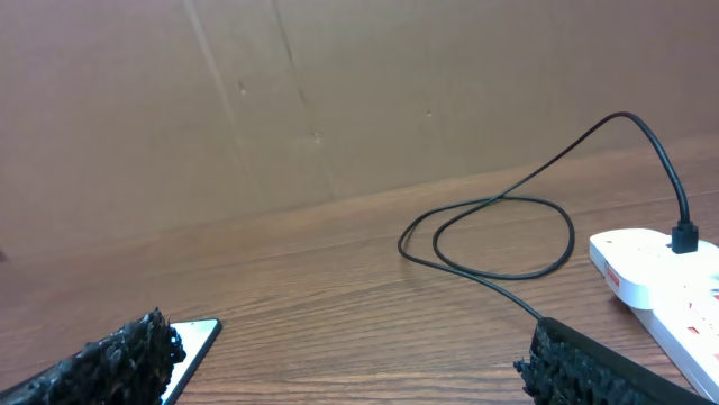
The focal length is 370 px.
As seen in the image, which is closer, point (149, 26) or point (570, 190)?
point (570, 190)

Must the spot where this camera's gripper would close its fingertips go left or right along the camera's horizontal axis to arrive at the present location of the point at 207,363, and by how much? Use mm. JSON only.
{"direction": "left", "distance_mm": 152}

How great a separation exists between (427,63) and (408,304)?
0.364 metres

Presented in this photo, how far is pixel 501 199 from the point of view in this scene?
505mm

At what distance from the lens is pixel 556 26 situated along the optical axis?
504 mm

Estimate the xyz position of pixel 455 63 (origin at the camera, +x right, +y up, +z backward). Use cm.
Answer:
(14.9, 20.5, -54.3)

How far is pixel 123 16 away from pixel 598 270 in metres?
0.747

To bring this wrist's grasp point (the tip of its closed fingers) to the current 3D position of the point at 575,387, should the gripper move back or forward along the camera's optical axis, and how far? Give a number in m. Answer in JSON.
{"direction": "back", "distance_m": 0.017}

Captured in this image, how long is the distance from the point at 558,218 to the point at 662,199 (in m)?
0.110

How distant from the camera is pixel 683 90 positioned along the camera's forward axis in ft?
1.685

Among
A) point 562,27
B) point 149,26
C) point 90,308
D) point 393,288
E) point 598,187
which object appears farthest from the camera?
point 149,26

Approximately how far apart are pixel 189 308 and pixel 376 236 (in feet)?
0.862

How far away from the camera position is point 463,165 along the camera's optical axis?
604 mm

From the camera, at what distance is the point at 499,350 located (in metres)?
0.294

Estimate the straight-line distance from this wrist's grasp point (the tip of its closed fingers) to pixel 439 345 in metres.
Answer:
0.248

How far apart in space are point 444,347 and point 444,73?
402 millimetres

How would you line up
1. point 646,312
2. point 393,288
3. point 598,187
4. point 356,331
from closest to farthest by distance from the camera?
point 646,312, point 356,331, point 393,288, point 598,187

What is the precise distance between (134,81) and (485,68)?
58.4cm

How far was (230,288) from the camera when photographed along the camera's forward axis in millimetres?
486

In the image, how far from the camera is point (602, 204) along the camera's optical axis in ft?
1.420

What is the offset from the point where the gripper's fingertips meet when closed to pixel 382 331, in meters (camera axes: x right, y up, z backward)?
(0.025, -0.089, -0.253)

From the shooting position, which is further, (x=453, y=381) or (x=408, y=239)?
(x=408, y=239)

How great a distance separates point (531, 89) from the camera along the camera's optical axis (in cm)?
54.2

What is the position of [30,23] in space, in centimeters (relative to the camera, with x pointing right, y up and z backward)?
(-54.8, 29.9, -61.0)

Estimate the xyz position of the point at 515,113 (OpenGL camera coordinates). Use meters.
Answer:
(0.245, 0.135, -0.559)

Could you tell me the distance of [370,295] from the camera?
1.307ft
